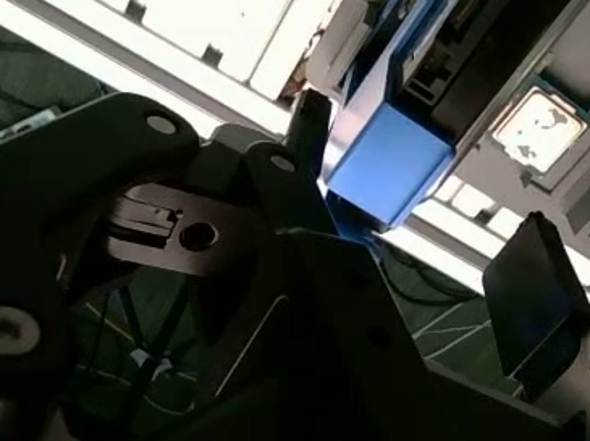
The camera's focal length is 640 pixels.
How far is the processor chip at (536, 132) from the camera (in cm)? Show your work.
Physical size ≈ 3.4 cm
Edge pixels: (512, 158), (565, 101)
Size in pixels = √((565 − 512)² + (158 − 101)²) = 78 px
Depth = focal length × physical size ÷ size in pixels = 640 × 3.4 ÷ 78 = 27.9 cm
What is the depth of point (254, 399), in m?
0.076
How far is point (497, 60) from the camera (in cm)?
14.3
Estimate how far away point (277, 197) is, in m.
0.104
